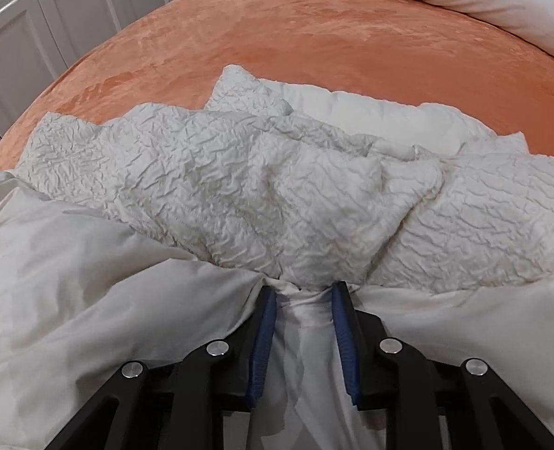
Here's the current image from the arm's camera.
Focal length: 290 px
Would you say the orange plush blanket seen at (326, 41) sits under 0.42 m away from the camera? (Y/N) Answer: Y
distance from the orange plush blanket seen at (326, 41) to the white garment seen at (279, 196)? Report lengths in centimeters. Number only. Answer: 26.4
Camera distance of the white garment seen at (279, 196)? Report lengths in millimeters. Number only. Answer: 121
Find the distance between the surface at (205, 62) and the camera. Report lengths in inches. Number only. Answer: 11.1
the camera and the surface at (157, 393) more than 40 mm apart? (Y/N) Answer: Y
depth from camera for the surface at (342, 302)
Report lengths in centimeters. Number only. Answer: 10.0
